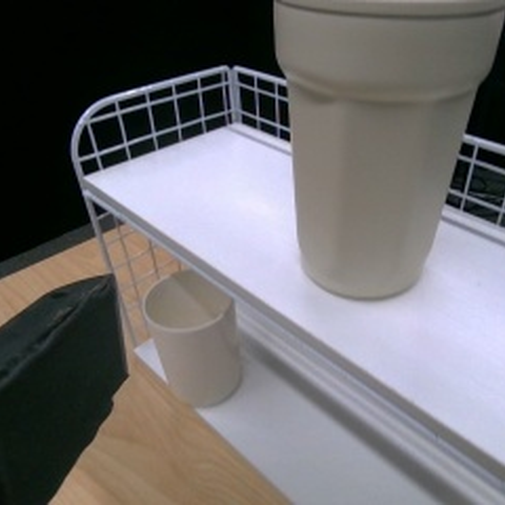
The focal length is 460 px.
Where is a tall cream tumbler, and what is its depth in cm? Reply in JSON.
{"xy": [381, 148], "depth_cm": 18.3}
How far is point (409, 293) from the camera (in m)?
0.247
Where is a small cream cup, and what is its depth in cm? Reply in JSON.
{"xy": [192, 335], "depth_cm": 33.5}
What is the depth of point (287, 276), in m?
0.255
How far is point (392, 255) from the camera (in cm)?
22.0
